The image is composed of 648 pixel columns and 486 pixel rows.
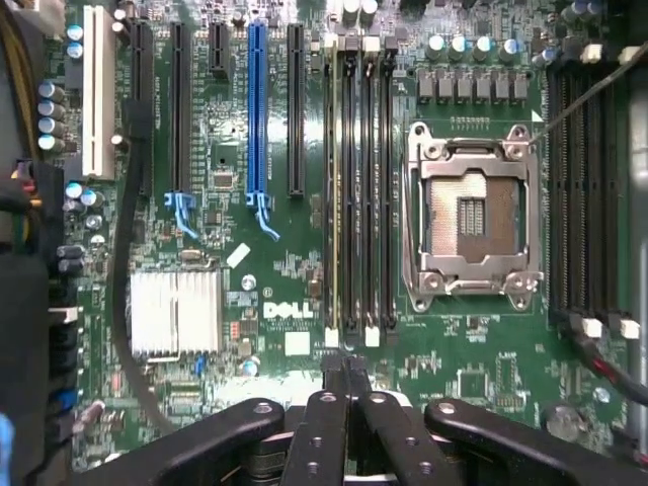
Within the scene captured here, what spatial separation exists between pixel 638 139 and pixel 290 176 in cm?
19.5

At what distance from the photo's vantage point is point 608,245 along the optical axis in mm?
217

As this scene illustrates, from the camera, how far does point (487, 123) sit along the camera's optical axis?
0.219m

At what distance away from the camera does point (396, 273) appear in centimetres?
21.6

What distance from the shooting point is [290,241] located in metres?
0.215

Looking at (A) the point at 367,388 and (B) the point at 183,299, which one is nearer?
(A) the point at 367,388

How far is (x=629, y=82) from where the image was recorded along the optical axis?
22.4 centimetres

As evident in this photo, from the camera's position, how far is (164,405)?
0.212 m

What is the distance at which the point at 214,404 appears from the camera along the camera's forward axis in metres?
0.213

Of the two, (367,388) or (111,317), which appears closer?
(367,388)

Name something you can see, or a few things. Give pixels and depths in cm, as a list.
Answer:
- motherboard (295, 263): 21.5 cm
- CPU socket (471, 217): 21.7 cm
- ram (334, 193): 21.2 cm

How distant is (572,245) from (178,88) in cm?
22.9

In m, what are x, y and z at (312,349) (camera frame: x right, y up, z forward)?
(-0.006, -0.055, 0.215)

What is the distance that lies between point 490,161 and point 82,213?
220 millimetres

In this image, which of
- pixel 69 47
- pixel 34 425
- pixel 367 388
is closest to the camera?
pixel 367 388

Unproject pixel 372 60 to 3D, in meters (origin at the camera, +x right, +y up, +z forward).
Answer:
(0.025, 0.097, 0.206)

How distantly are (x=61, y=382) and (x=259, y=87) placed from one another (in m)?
0.184

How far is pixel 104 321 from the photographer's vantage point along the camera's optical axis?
212mm
